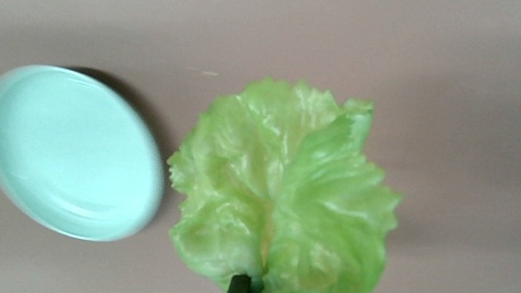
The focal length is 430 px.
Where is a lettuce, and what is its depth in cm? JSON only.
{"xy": [286, 206], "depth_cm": 16.9}
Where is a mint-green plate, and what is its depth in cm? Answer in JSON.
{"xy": [68, 149], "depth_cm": 46.7}
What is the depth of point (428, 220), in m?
0.422
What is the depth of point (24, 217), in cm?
52.5
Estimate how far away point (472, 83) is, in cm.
36.4
